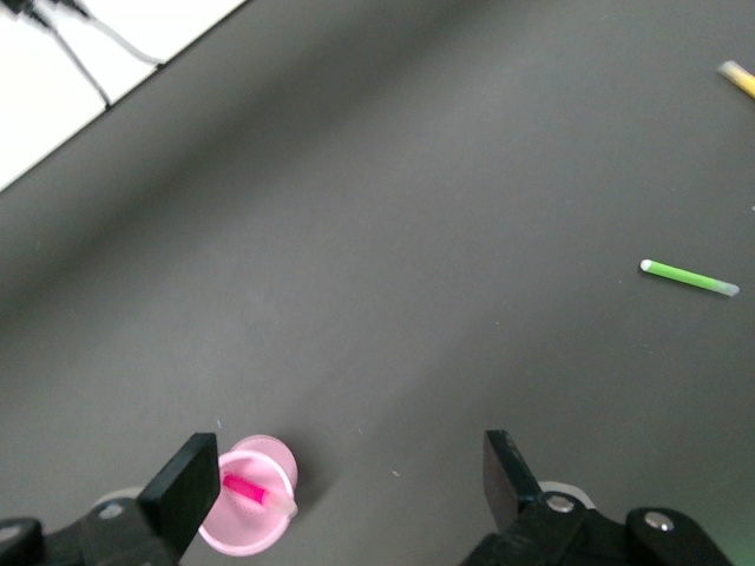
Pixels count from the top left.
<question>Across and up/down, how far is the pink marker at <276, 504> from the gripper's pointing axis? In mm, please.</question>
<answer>left 92, then down 172</answer>
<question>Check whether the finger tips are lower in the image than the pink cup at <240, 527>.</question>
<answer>no</answer>
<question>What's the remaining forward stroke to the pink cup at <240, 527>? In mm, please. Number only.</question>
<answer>264</answer>
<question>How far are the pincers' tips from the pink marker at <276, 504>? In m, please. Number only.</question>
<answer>0.329</answer>
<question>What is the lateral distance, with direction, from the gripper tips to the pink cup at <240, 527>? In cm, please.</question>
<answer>left 12.8</answer>
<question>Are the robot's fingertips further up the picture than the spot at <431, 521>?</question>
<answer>yes</answer>
